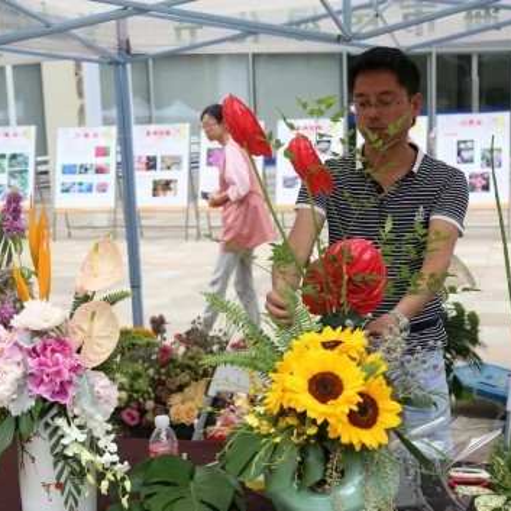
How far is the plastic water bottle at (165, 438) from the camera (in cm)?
185.9
